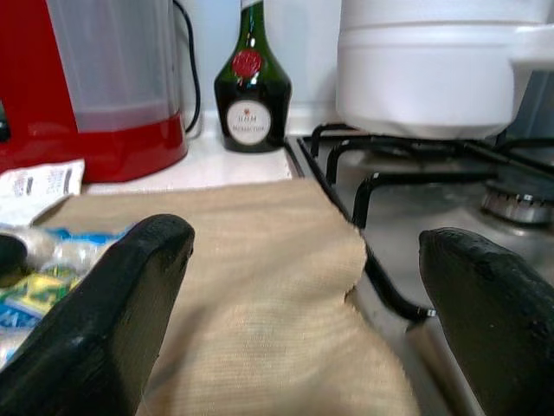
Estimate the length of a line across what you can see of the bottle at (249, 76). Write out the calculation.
True size ~ 8.9 cm
Opposite edges: (217, 76), (287, 76)
Apparent size = 287 - 217 = 70 px
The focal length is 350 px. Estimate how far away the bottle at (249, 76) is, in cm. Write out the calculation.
Distance = focal length * true size / apparent size = 350 * 8.9 / 70 = 44.5 cm
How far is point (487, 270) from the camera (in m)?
0.07
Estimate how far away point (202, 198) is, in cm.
31.0
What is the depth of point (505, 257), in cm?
7.3
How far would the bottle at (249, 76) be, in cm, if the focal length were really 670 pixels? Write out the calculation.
Distance = focal length * true size / apparent size = 670 * 8.9 / 70 = 85.2 cm
